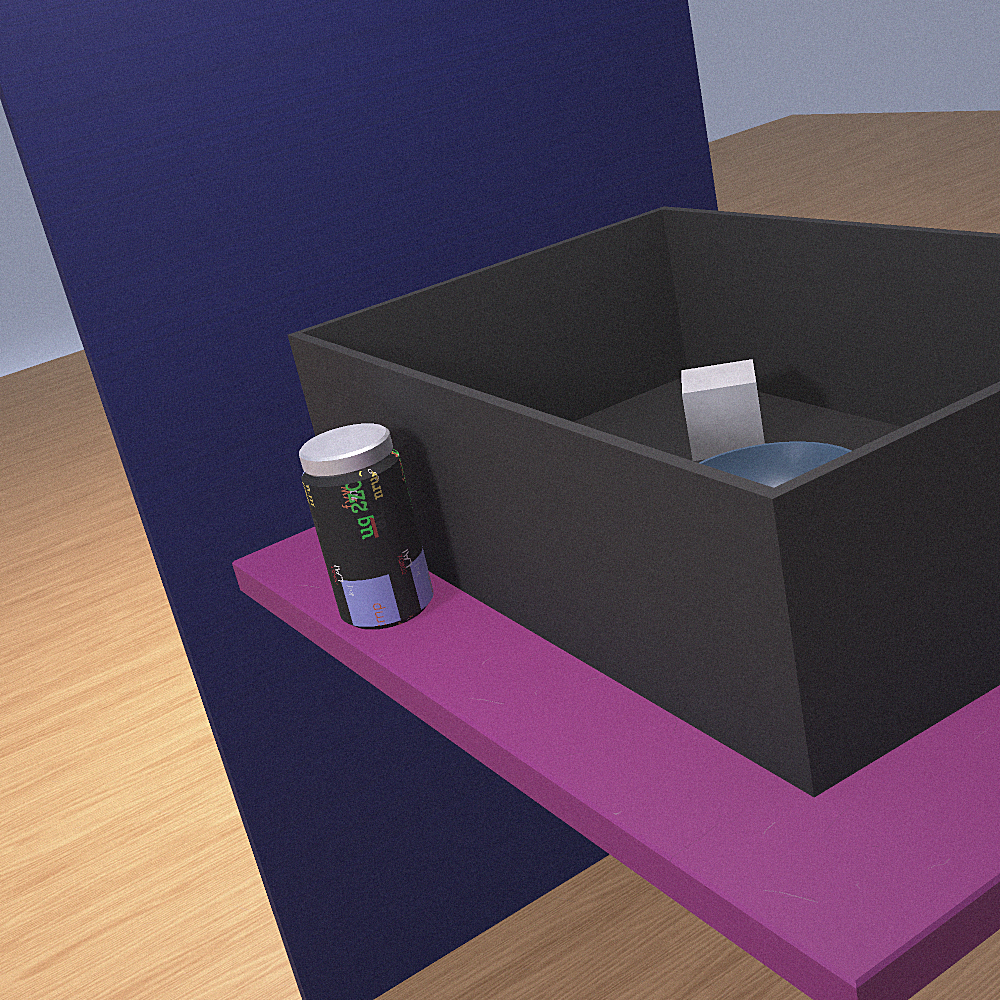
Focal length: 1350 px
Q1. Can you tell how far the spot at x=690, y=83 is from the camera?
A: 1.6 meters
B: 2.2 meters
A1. A

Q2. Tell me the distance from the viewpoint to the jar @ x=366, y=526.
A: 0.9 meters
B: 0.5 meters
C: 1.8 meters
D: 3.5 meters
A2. A

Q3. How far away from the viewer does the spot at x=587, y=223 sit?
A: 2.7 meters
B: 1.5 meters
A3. B

